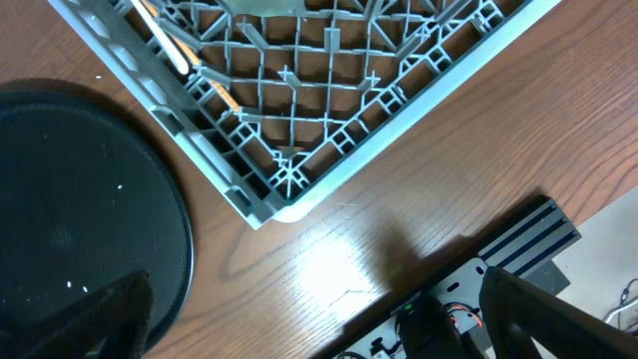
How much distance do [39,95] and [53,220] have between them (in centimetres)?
15.3

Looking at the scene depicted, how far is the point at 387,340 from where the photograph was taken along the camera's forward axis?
0.394 m

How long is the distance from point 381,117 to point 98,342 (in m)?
0.329

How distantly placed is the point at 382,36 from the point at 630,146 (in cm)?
30.6

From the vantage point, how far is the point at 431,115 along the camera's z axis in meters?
0.365

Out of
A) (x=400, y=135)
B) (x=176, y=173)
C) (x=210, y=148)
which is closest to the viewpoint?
(x=210, y=148)

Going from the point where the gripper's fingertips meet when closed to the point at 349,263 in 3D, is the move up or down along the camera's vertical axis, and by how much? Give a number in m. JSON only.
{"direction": "down", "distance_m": 0.071}

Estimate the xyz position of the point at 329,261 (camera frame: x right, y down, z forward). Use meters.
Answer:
(0.017, 0.103, 0.400)

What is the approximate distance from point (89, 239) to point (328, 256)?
0.302 metres

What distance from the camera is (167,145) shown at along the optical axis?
1.264ft

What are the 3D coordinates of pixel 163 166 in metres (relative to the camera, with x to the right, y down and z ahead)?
(-0.179, -0.014, 0.381)

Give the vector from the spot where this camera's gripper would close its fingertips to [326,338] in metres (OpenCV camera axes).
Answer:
(0.014, 0.173, 0.323)

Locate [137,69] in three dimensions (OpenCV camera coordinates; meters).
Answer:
(-0.168, -0.102, 0.301)

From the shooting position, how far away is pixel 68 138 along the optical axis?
0.384m

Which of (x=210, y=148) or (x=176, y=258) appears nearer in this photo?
(x=210, y=148)

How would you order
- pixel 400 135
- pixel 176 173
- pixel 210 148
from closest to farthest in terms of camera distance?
pixel 210 148 → pixel 400 135 → pixel 176 173

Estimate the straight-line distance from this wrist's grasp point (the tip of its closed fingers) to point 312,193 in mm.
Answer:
261

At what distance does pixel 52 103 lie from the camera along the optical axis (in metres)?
0.376

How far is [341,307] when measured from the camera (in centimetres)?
40.9

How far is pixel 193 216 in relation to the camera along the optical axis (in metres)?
0.399

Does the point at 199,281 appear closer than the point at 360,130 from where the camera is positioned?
No

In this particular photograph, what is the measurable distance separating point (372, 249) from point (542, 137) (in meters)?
0.233

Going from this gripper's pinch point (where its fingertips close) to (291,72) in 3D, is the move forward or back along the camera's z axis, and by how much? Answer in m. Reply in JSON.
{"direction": "forward", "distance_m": 0.238}

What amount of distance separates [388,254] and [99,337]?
0.356 metres

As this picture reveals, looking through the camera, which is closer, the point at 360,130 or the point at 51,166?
the point at 360,130

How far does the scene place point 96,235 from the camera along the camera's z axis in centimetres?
40.3

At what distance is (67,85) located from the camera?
1.241 feet
